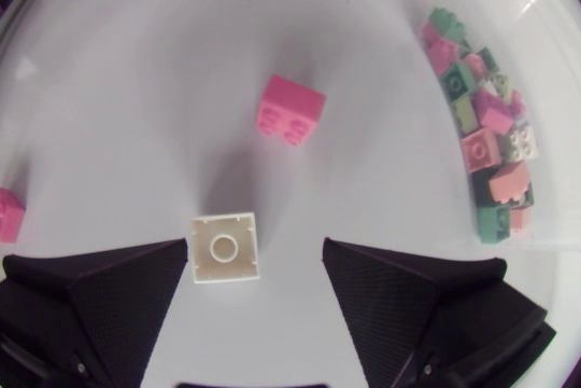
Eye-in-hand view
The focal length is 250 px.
1. Can you estimate how wide the brick @ (291,108) actually is? Roughly is fine. Spell it out.
thirty-one millimetres
